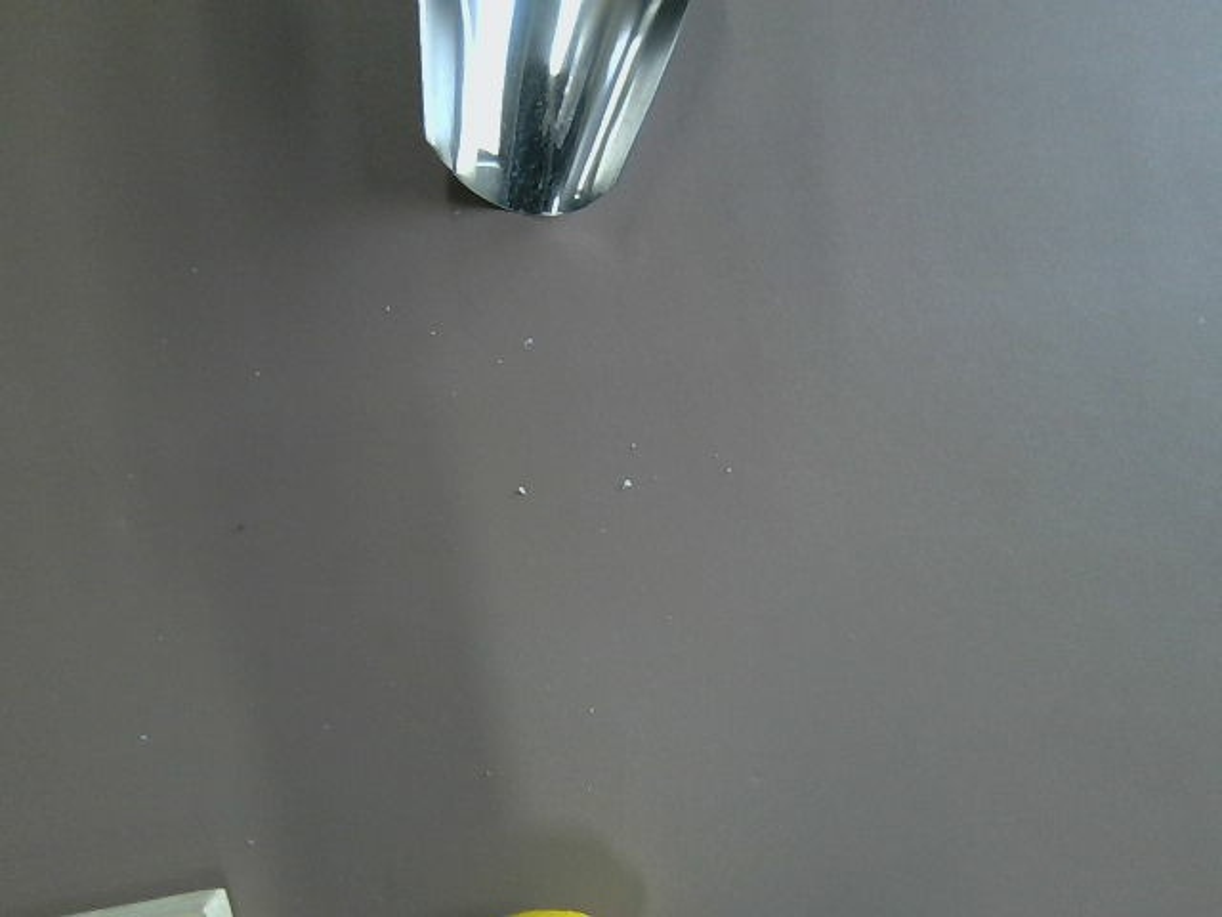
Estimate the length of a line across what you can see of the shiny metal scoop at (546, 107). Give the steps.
Physical size ≈ 7.7 cm
Endpoints: (422, 107), (648, 107)
Apparent size = 648 - 422 = 226 px
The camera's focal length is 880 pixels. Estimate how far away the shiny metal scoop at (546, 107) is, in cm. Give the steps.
Distance = focal length × physical size / apparent size = 880 × 7.7 / 226 = 30.0 cm
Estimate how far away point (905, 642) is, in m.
0.335
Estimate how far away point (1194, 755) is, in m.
0.338
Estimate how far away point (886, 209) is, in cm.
32.4
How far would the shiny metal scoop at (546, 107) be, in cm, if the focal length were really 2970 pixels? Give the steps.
Distance = focal length × physical size / apparent size = 2970 × 7.7 / 226 = 101.2 cm
